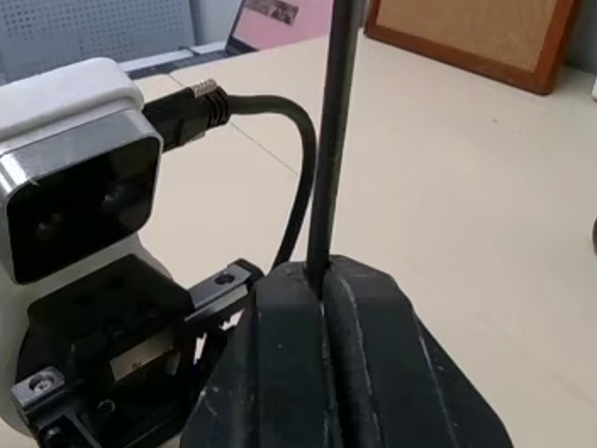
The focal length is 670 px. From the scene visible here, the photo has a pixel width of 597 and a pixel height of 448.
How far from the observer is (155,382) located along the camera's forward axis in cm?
17.7

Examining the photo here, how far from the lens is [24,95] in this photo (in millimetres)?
149

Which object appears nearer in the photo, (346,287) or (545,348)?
(346,287)

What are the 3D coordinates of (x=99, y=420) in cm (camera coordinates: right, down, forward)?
(-4.9, 4.8, 16.1)

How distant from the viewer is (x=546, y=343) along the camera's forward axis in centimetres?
39.5

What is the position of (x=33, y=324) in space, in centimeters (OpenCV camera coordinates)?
(-6.9, 2.7, 17.0)

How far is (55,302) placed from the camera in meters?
0.17

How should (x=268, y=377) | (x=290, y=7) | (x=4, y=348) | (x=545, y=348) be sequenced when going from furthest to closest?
(x=290, y=7), (x=545, y=348), (x=4, y=348), (x=268, y=377)

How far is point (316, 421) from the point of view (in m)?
0.06

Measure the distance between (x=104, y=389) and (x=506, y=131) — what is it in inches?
21.15

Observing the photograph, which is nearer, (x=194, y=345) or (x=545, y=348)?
(x=194, y=345)

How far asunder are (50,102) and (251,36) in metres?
1.05

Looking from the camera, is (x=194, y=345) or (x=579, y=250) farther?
(x=579, y=250)

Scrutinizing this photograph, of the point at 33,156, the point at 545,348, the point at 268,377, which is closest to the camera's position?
the point at 268,377

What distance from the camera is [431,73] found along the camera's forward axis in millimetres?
751

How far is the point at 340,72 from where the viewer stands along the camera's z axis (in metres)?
0.09

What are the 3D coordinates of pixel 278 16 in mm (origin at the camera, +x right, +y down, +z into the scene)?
(-33, -343, 1105)

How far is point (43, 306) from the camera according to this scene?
0.556 feet

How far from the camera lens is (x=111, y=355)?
16.1 centimetres

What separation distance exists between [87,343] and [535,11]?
647 millimetres

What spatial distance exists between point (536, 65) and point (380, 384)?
0.69 meters

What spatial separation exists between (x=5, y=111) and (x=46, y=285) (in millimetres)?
49
